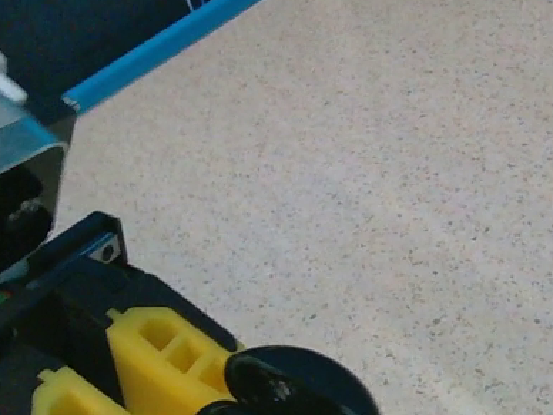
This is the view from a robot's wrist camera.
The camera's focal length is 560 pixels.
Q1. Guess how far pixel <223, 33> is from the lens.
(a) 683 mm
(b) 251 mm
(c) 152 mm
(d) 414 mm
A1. (a) 683 mm

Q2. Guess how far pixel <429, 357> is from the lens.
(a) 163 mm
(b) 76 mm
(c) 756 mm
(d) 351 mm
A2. (d) 351 mm

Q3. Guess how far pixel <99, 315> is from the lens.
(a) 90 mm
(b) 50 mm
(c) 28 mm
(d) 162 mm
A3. (d) 162 mm

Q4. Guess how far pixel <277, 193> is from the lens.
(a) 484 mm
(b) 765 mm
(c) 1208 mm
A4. (a) 484 mm

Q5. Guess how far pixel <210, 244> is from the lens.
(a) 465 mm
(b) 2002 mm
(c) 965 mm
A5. (a) 465 mm

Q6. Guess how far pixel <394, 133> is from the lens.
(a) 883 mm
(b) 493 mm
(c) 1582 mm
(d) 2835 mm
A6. (b) 493 mm

